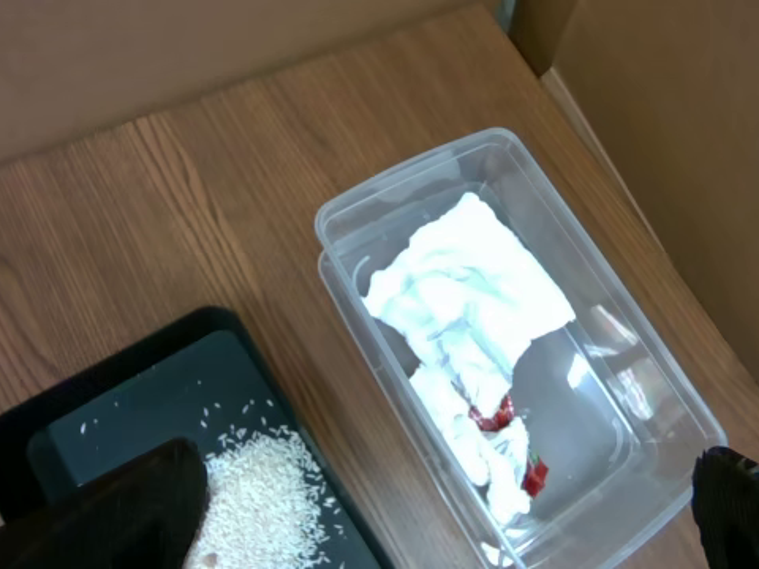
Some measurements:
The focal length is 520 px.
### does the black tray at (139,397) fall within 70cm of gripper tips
yep

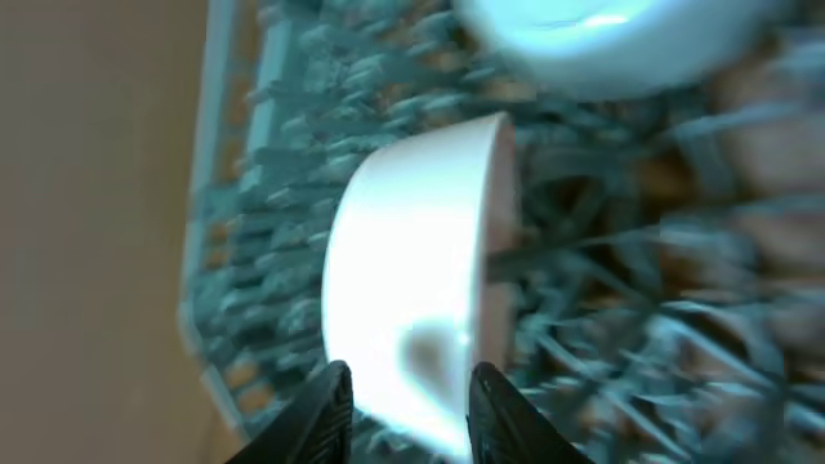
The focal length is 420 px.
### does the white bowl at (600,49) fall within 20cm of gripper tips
yep

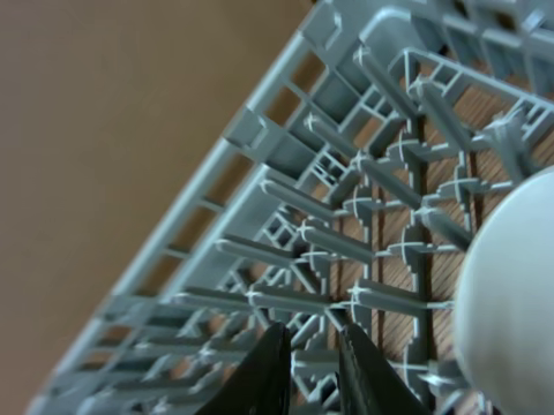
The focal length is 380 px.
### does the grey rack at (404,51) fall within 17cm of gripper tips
nope

